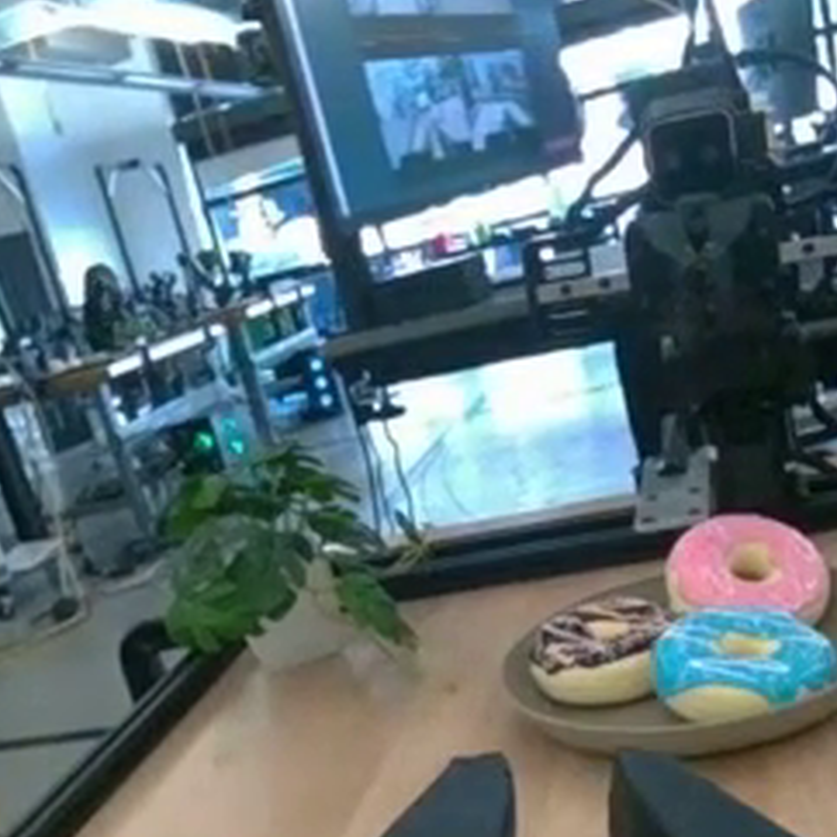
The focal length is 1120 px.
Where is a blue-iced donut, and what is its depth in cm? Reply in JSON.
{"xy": [738, 658], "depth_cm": 50.4}
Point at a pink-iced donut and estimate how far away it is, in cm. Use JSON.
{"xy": [748, 565], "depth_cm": 57.8}
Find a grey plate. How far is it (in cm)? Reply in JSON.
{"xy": [638, 724], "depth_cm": 52.1}
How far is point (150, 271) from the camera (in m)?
4.872
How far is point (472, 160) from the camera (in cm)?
137.3
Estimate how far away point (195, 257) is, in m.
4.562
